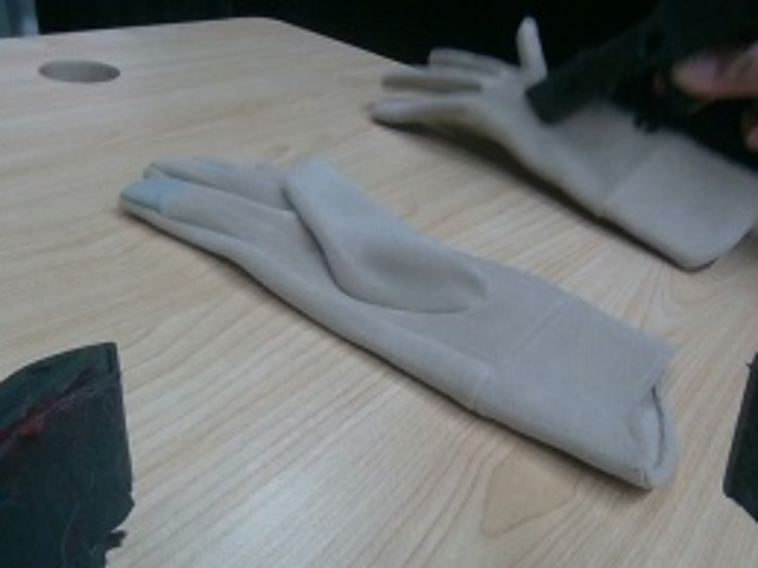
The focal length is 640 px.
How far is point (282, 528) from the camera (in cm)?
16.5
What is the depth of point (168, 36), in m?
0.516
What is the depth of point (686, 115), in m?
0.338
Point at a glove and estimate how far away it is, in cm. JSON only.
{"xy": [651, 182], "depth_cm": 33.5}
